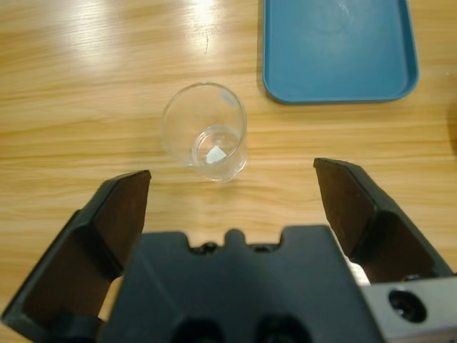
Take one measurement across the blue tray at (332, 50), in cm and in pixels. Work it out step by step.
True size ≈ 17.1 cm
Edges: (263, 51), (415, 51)
Size in the image = 415 - 263 = 152 px
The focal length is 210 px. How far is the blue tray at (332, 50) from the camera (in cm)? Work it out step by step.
Depth = focal length · true size / size in the image = 210 · 17.1 / 152 = 23.6 cm
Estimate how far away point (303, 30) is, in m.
0.259
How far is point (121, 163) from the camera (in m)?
0.268
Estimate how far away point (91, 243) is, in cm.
7.5
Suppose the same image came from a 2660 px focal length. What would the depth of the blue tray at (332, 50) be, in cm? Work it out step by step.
Depth = focal length · true size / size in the image = 2660 · 17.1 / 152 = 299.3 cm
